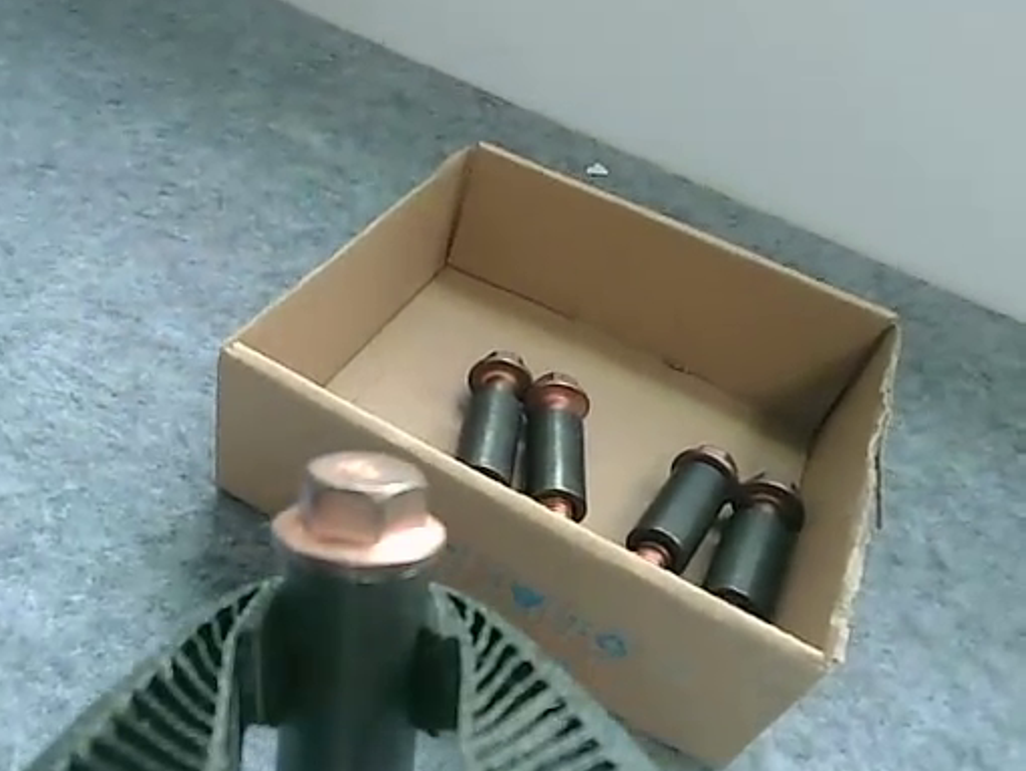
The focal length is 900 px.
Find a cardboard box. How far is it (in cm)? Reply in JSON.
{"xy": [697, 341], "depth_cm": 32.0}
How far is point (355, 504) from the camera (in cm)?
10.2
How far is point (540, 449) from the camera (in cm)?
26.7
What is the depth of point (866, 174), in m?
0.400
